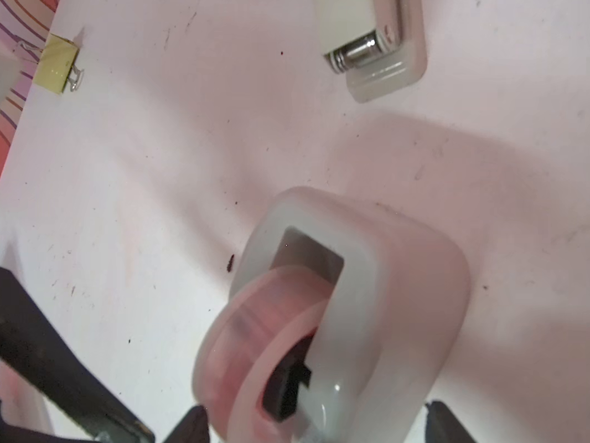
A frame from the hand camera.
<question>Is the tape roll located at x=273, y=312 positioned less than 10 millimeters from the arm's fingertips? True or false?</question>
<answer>False.</answer>
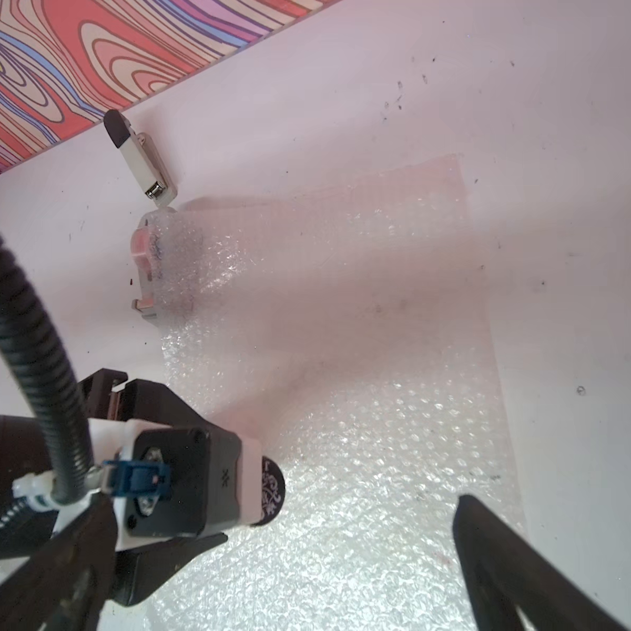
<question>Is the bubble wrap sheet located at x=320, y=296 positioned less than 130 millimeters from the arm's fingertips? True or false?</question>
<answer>False.</answer>
